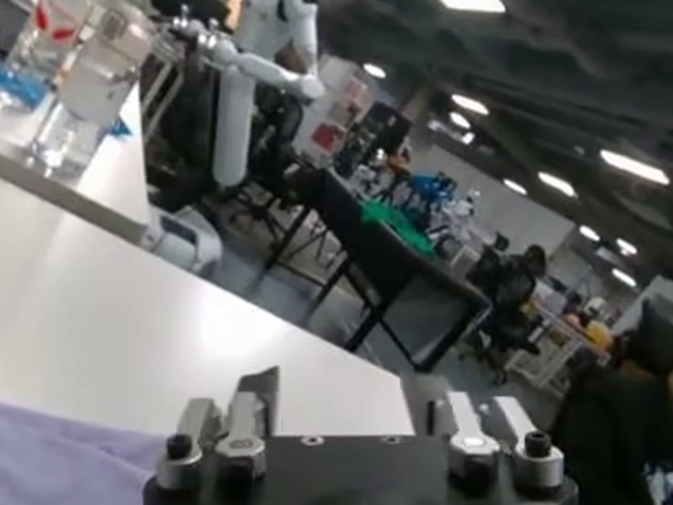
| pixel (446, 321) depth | 2.77 m. |
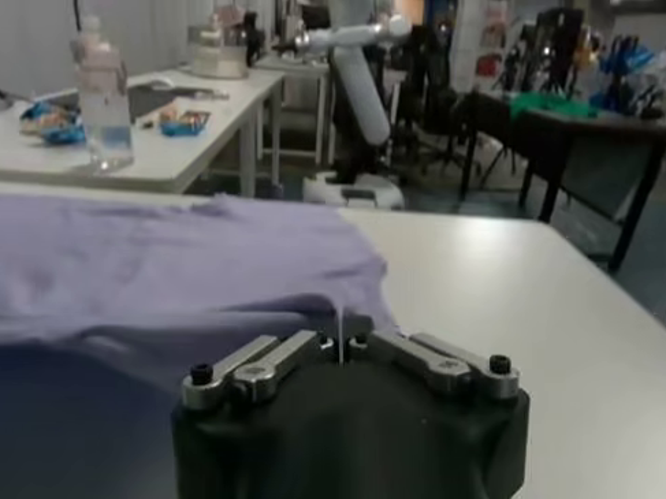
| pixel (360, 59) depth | 2.14 m. |
